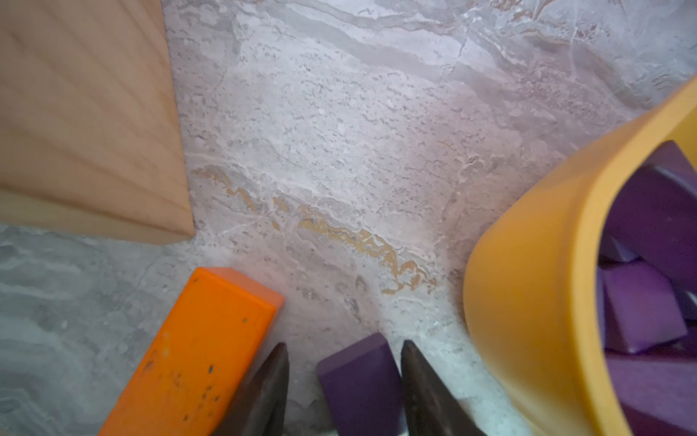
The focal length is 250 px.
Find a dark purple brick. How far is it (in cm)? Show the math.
Position in the image: (359, 373)
Edges: (327, 403), (400, 379)
Span in pixels = sqrt((400 - 327)^2 + (403 - 379)^2) = 77 px
Actual span ≈ 2.8 cm
Depth = focal length * actual span / span in pixels = 250 * 2.8 / 77 = 9.1 cm
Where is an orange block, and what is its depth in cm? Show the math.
Position in the image: (175, 397)
Edges: (152, 342), (234, 391)
Span in pixels = sqrt((234 - 152)^2 + (391 - 342)^2) = 96 px
Actual span ≈ 2.9 cm
Depth = focal length * actual span / span in pixels = 250 * 2.9 / 96 = 7.6 cm
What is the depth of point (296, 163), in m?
0.120
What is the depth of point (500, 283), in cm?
8.0
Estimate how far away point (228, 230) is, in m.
0.110
